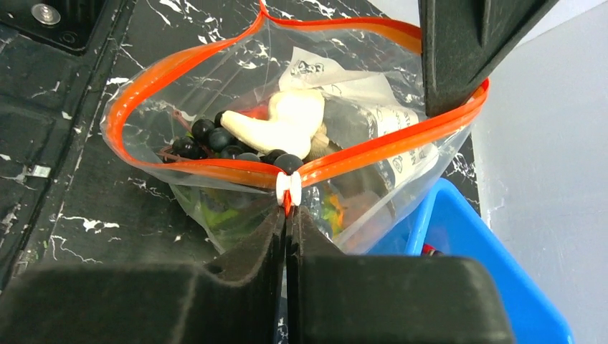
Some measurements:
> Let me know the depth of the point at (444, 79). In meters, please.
About 0.140 meters.
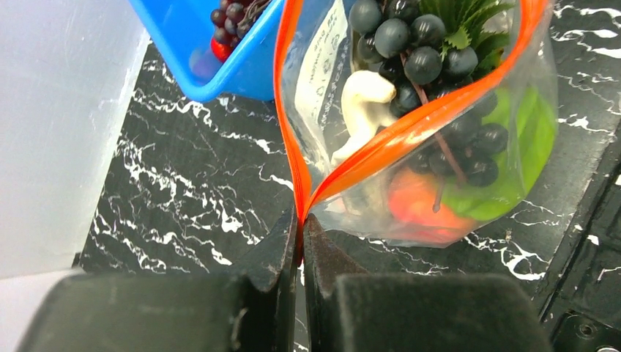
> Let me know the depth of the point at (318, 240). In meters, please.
About 0.106 meters.
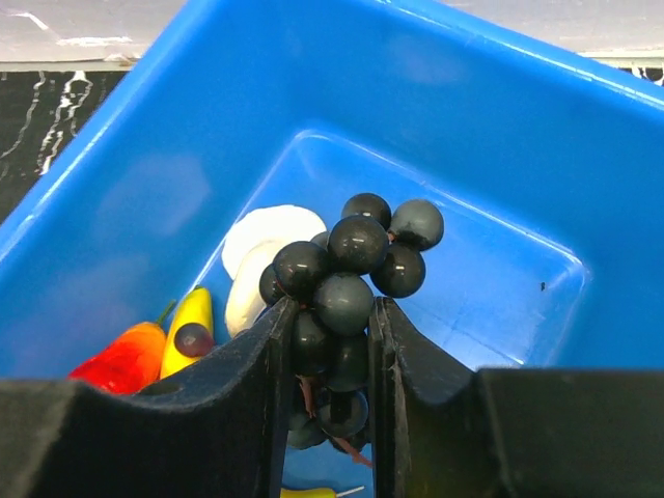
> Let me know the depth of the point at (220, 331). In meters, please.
About 0.310 meters.
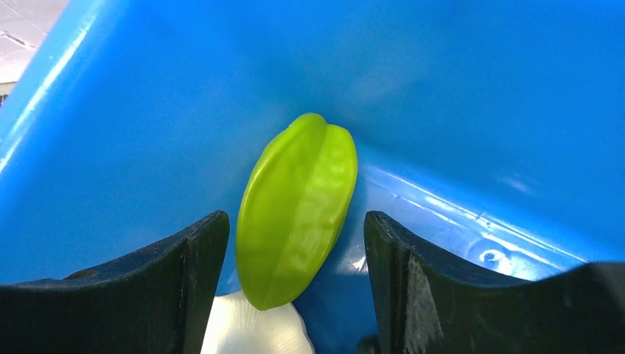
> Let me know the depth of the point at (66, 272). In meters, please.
About 0.109 meters.
